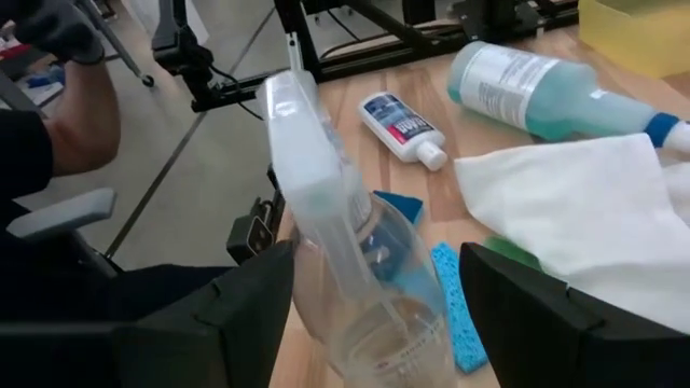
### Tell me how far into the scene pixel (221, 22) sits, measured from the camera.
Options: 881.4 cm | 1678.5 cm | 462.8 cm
462.8 cm

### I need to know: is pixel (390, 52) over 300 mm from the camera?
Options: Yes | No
Yes

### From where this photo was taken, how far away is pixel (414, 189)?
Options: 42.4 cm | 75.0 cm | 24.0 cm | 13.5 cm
42.4 cm

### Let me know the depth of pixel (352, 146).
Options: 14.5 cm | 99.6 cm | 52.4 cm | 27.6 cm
52.4 cm

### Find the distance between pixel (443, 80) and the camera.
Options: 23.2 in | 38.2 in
23.2 in

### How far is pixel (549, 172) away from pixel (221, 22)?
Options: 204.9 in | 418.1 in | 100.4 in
204.9 in

